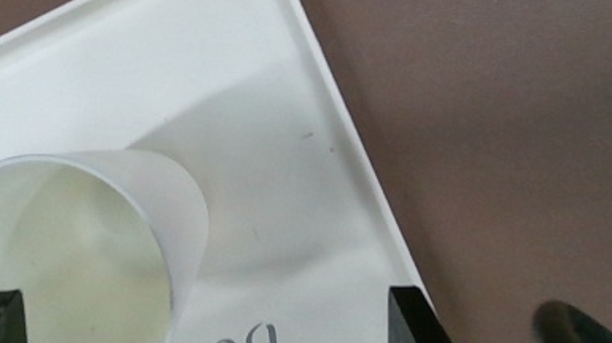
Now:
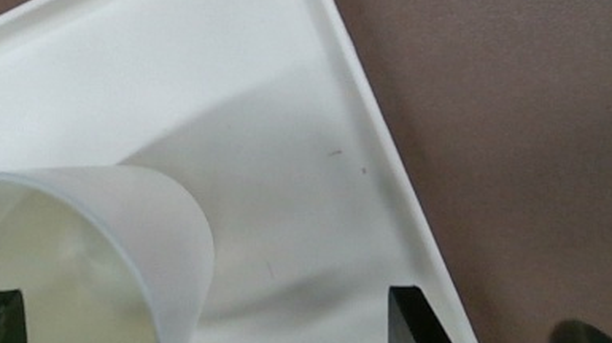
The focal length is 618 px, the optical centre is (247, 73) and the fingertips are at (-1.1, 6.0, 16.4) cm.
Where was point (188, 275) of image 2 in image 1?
[188, 234]
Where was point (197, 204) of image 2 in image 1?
[193, 179]
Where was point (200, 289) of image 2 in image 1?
[197, 250]
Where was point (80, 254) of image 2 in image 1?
[95, 225]
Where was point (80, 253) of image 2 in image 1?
[95, 223]
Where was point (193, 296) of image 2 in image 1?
[191, 256]
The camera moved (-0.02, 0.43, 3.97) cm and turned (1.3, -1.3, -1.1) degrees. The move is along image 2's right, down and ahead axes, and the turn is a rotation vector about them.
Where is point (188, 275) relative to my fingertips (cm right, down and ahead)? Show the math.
In image 1: (188, 234)
Lens distortion: small
Corrected for the turn = (188, 234) rotated by (-1.3, 1.3, 1.1) degrees = (199, 248)
Shift in y = 248 − 275 = -27 px
Pixels from centre = 248 − 73 = 175 px
Depth = (focal length × move down − pixels from centre × move ahead) / shift = (618 × 0.43 − 175 × 3.97) / (-27) = (265.74 − 694.75) / (-27) = -429.01 / (-27) = 15.9 cm
Right of the camera = (x − centre x) × depth / focal length = (188 − 247) × 15.9 / 618 = -1.5 cm
Down from the camera = (y − centre y) × depth / focal length = (275 − 73) × 15.9 / 618 = 5.2 cm
From the fingertips = (right, down, depth) − fingertips = (-1.5, 5.2, 15.9) − (-1.1, 6.0, 16.4) = (-0.4, -0.8, -0.5) cm
Between the fingers? yes
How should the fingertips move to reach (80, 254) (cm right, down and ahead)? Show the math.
In image 1: (95, 225)
Lens distortion: small
Corrected for the turn = (95, 225) rotated by (-1.3, 1.3, 1.1) degrees = (106, 236)
Shift in x = 106 − 80 = 26 px
Pixels from centre = 106 − 247 = -141 px
Depth = (focal length × move right − pixels from centre × move ahead) / shift = (618 × (-0.02) − (-141) × 3.97) / 26 = (-12.36 − (-559.77)) / 26 = 547.41 / 26 = 21.1 cm
Right of the camera = (x − centre x) × depth / focal length = (80 − 247) × 21.1 / 618 = -5.7 cm
Down from the camera = (y − centre y) × depth / focal length = (254 − 73) × 21.1 / 618 = 6.2 cm
From the fingertips = (right, down, depth) − fingertips = (-5.7, 6.2, 21.1) − (-1.1, 6.0, 16.4) = (-4.6, 0.2, 4.7) cm
Between the fingers? no
